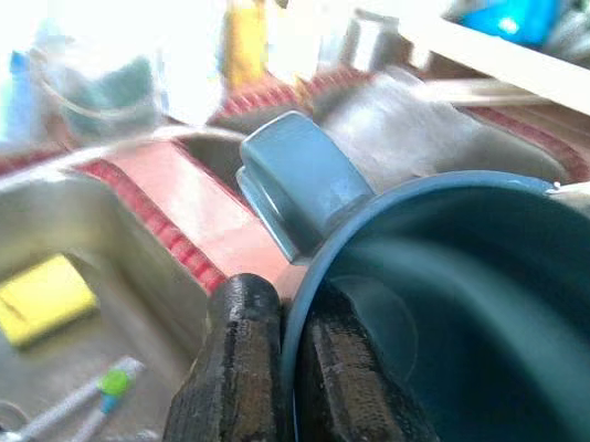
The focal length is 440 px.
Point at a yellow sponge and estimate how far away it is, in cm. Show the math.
Location: (40, 298)
Endpoints: (25, 270), (56, 329)
Size in the image = √((56 - 25)² + (329 - 270)²) = 67 px
Real size ≈ 7.1 cm
Depth = focal length × real size / size in the image = 440 × 7.1 / 67 = 46.6 cm
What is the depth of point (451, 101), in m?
0.583
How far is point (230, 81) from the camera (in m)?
0.566
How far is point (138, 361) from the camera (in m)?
0.444
